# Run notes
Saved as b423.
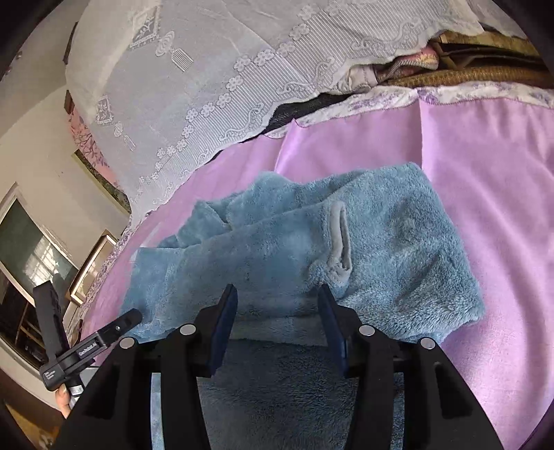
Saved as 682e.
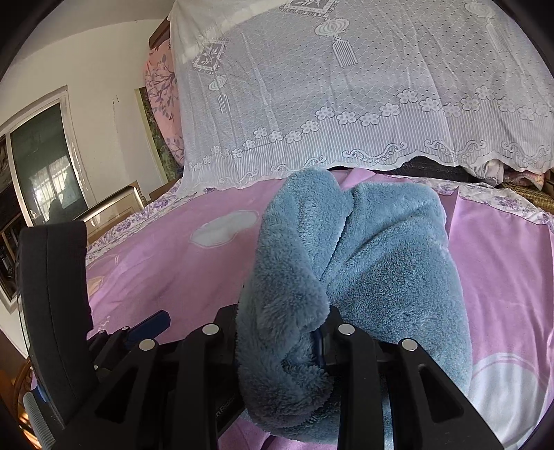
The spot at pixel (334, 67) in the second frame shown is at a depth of 413 millimetres.
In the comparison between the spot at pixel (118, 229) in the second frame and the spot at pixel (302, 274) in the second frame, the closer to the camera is the spot at pixel (302, 274) in the second frame.
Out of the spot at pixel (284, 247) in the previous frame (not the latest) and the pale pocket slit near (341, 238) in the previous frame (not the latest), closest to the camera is the pale pocket slit near (341, 238) in the previous frame (not the latest).
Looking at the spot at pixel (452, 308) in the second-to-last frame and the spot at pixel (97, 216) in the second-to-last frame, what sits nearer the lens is the spot at pixel (452, 308) in the second-to-last frame.
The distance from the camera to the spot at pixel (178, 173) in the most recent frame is 1425 millimetres.
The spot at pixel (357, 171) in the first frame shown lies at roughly 177 millimetres from the camera.
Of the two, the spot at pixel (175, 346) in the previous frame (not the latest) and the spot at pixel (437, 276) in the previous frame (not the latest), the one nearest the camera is the spot at pixel (175, 346) in the previous frame (not the latest).
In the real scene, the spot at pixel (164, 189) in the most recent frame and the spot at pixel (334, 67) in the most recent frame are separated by 1363 millimetres, point to point.
